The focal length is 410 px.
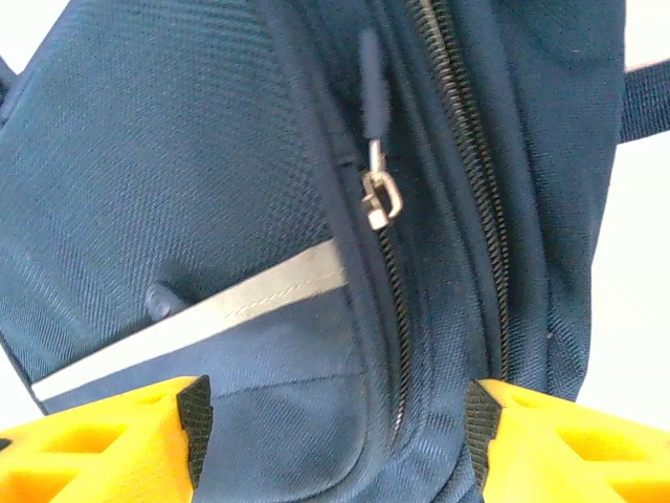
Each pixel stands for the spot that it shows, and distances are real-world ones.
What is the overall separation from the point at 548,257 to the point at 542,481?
0.208 ft

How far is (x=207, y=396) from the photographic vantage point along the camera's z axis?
0.308ft

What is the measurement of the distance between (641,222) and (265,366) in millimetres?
147

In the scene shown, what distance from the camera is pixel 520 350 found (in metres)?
0.109

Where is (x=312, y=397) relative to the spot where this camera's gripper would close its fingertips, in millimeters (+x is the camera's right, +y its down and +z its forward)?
(-7, 4, 11)

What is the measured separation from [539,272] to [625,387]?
0.349ft

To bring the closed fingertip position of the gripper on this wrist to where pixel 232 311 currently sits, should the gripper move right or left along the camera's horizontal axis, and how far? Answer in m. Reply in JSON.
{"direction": "left", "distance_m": 0.028}

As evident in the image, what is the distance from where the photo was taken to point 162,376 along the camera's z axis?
132 millimetres

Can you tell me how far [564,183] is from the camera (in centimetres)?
10.6

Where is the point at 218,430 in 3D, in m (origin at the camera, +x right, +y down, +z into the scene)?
(-0.035, 0.055, 0.125)

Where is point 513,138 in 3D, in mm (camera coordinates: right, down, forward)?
(44, -27, 100)

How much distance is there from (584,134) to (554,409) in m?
0.071

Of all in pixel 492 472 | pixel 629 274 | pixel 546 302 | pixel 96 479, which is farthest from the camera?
pixel 629 274

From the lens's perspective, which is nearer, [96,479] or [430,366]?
[96,479]

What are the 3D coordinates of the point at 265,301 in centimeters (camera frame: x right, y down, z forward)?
(-1.7, 1.2, 10.2)

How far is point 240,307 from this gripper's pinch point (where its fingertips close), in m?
0.034

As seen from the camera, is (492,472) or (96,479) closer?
(96,479)

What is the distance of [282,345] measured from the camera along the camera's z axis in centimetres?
10.4

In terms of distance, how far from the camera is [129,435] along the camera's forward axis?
66mm

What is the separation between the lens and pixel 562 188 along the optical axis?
10.6 centimetres

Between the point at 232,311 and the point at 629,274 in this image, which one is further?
the point at 629,274

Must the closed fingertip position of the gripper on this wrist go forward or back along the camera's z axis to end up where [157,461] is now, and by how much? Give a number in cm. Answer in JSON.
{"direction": "back", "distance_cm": 2.5}

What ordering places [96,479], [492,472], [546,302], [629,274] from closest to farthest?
[96,479] < [492,472] < [546,302] < [629,274]

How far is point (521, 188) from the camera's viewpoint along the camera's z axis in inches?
4.00

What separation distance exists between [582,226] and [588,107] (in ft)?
0.101

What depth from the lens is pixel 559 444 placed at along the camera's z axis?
64 mm

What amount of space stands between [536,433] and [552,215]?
0.200ft
